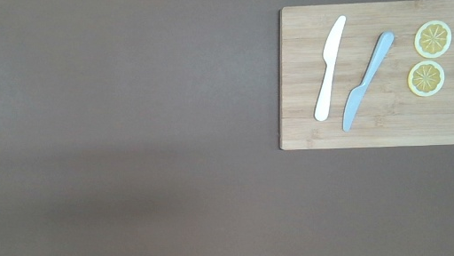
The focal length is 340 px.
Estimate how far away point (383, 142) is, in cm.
59.0
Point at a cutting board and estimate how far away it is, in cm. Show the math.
Location: (393, 116)
Edge pixels: (370, 3), (375, 146)
Size in pixels = √((375 − 370)² + (146 − 3)²) = 143 px
Actual size ≈ 23.6 cm
Depth = focal length × actual size ÷ size in pixels = 340 × 23.6 ÷ 143 = 56.1 cm
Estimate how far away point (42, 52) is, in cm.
60.3
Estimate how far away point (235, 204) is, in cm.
63.1
